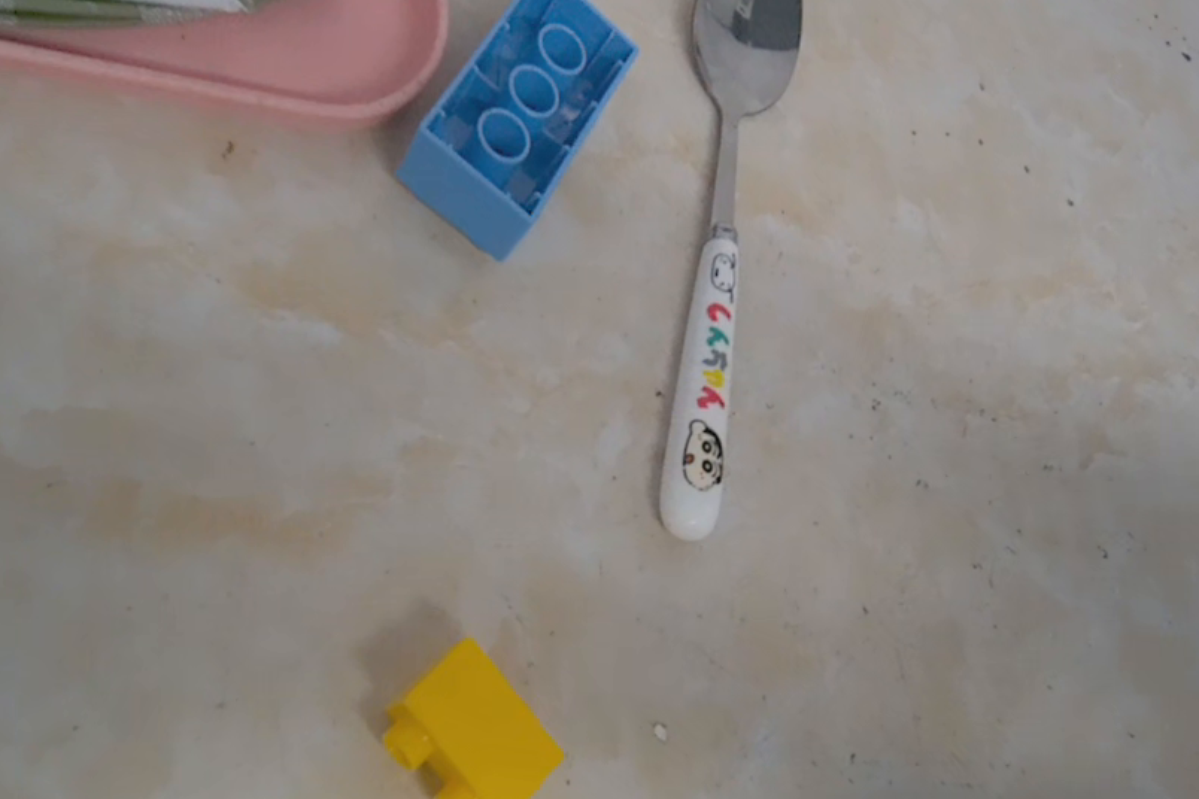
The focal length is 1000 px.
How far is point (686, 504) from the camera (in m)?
0.249
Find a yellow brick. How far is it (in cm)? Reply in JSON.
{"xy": [470, 732], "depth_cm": 20.3}
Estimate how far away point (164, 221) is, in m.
0.213
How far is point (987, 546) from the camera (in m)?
0.311
